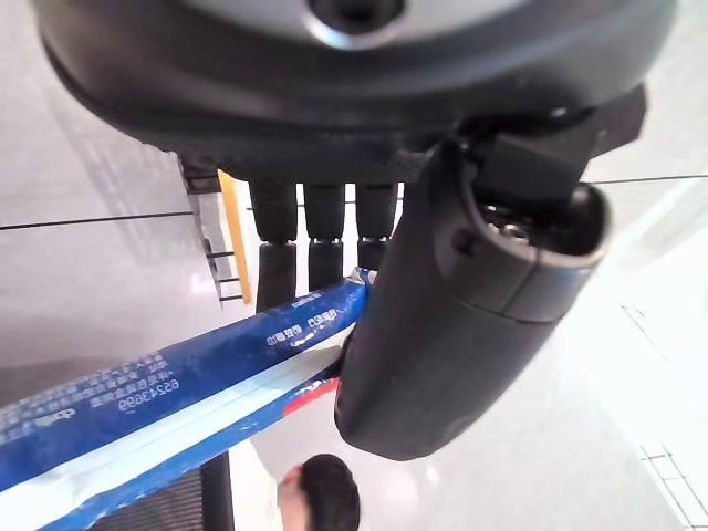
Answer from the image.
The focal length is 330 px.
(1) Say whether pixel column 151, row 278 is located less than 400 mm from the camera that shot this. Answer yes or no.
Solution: No
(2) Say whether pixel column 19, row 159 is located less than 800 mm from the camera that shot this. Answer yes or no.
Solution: Yes
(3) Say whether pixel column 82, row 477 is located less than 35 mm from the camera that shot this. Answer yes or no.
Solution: No
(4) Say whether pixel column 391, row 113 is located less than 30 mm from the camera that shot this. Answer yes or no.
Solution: No
